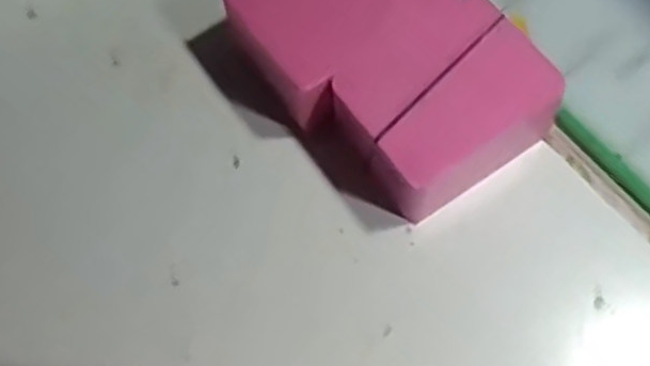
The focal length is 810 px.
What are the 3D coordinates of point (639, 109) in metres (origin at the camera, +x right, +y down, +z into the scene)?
(0.120, -0.028, 0.303)

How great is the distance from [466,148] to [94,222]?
0.15 metres

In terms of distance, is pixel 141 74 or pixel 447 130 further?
pixel 141 74

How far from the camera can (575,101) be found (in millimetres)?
304

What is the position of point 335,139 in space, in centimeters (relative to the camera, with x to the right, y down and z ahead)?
(0.4, -1.6, 30.1)

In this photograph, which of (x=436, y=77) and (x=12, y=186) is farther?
(x=12, y=186)

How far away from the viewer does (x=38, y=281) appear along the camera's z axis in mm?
328

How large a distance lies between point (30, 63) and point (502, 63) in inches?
7.38

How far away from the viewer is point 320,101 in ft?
0.96

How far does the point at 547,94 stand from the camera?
0.935 ft

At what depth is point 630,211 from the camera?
0.30 meters

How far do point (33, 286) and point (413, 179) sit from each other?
0.16 metres

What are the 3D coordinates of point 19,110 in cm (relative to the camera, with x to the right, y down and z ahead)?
(-12.1, -2.9, 33.5)

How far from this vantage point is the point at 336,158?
30.3 centimetres

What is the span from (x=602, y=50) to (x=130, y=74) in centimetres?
18.6

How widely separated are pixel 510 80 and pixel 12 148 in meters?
0.20

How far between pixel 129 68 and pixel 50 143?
0.141ft

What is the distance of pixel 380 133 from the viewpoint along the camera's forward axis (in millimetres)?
278

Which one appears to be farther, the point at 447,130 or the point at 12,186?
the point at 12,186

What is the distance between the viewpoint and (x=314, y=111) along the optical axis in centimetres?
29.6

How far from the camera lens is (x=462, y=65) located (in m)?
0.29
